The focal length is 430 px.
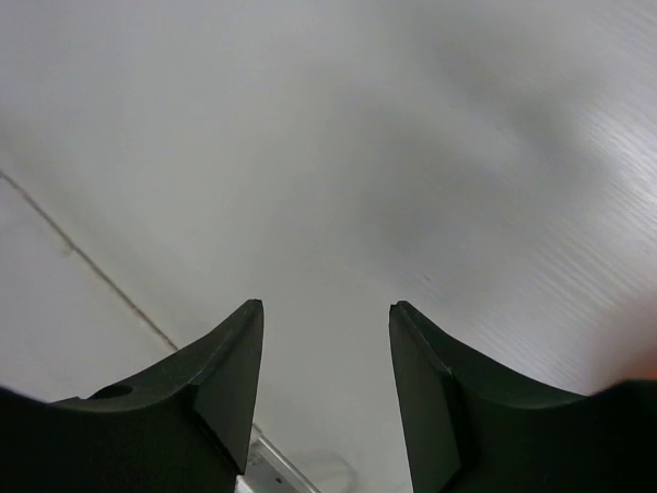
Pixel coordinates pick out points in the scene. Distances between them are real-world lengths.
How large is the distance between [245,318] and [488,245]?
7.74 inches

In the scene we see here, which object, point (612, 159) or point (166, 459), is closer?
point (166, 459)

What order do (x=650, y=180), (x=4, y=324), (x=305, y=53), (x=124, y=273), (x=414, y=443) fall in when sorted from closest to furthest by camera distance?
(x=414, y=443), (x=650, y=180), (x=305, y=53), (x=124, y=273), (x=4, y=324)

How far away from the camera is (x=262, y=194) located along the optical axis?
1.112 ft

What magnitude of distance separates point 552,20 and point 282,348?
0.300m

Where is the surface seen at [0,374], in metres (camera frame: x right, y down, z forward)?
(-0.464, 0.181, 0.607)

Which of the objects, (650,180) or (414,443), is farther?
(650,180)

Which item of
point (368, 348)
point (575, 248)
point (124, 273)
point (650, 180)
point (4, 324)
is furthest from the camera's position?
point (4, 324)

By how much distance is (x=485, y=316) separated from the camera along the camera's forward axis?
285mm

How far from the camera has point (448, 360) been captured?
92mm

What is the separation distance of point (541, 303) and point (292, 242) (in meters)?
0.181

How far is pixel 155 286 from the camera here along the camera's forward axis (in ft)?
1.386

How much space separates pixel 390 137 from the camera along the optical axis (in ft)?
0.929

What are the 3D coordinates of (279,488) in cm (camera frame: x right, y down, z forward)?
(-4.6, 22.5, 39.8)

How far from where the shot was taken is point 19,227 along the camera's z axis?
0.494 metres

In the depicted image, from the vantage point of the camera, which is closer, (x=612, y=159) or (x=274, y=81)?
(x=612, y=159)

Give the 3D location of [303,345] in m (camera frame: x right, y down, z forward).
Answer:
(-0.021, 0.083, 0.360)

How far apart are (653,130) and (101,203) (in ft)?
1.466

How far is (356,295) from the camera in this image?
0.325 metres

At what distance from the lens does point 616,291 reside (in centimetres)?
24.7

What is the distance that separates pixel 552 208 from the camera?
0.824ft

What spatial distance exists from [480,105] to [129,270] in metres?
0.358

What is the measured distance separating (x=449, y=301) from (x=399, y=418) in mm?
110
